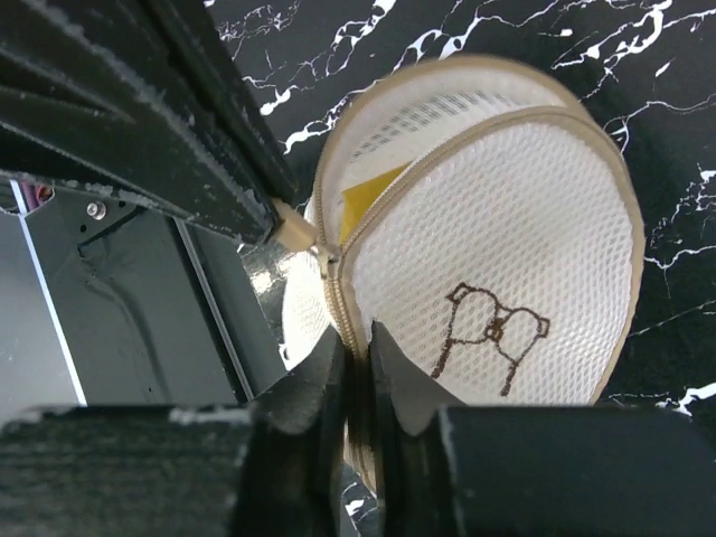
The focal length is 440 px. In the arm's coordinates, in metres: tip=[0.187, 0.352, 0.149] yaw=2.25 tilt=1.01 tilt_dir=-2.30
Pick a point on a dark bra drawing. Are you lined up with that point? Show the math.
Dark bra drawing: pixel (492, 330)
Spot straight below the gripper: (413, 327)
Gap right in the picture ≈ 0.046 m
Gap up in the picture ≈ -0.001 m
Picture right, in the arm's axes = (cos(yaw), sin(yaw)) = (cos(2.25), sin(2.25)) = (-0.628, 0.778)
Picture up, in the arm's axes = (-sin(yaw), cos(yaw)) = (-0.778, -0.628)
Move = gap right * picture right + gap up * picture up = 0.046 * (-0.628, 0.778) + (-0.001) * (-0.778, -0.628) = (-0.028, 0.036) m
Target = tip + move = (0.187, 0.352) + (-0.028, 0.036) = (0.159, 0.388) m
Distance to move = sqrt((-0.028)^2 + 0.036^2) = 0.046 m
Lined up (within 0.02 m)? 0.046 >= 0.02, so no
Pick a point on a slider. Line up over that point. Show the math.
Slider: pixel (323, 255)
Spot straight below the gripper: (413, 327)
Gap right in the picture ≈ 0.001 m
Gap up in the picture ≈ 0.020 m
Picture right, in the arm's axes = (cos(yaw), sin(yaw)) = (cos(2.25), sin(2.25)) = (-0.628, 0.778)
Picture up, in the arm's axes = (-sin(yaw), cos(yaw)) = (-0.778, -0.628)
Move = gap right * picture right + gap up * picture up = 0.001 * (-0.628, 0.778) + 0.020 * (-0.778, -0.628) = (-0.016, -0.012) m
Target = tip + move = (0.187, 0.352) + (-0.016, -0.012) = (0.171, 0.340) m
Distance to move = sqrt((-0.016)^2 + (-0.012)^2) = 0.02000 m
Already lined up (within 0.02 m)? 0.02000 >= 0.02, so no
